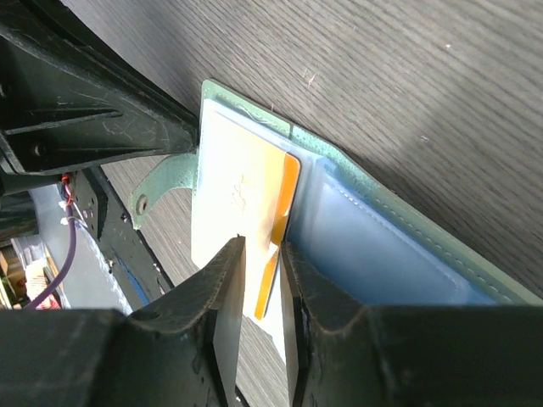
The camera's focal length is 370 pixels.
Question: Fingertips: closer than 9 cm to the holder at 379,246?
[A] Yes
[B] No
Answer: [A] Yes

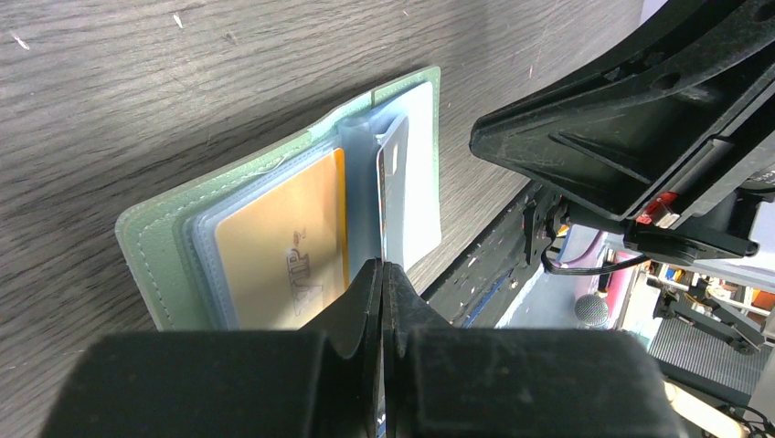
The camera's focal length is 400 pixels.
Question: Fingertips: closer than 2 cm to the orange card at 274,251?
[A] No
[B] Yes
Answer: [A] No

